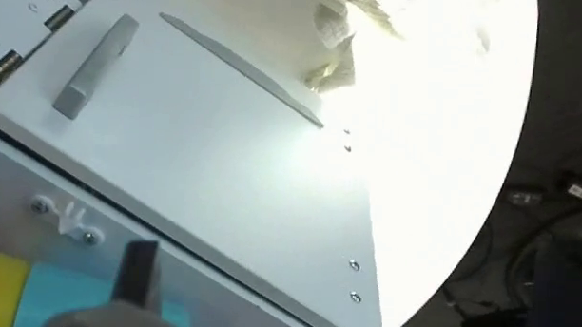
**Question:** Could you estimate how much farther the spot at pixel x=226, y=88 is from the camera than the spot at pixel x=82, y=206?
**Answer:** 0.182 meters

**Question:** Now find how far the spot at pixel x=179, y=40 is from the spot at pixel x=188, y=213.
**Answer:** 0.211 meters

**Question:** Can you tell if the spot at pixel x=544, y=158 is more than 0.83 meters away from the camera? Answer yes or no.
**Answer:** yes

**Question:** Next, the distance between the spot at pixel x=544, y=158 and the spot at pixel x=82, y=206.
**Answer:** 1.386 meters

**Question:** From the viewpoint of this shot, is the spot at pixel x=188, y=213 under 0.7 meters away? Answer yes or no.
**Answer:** yes

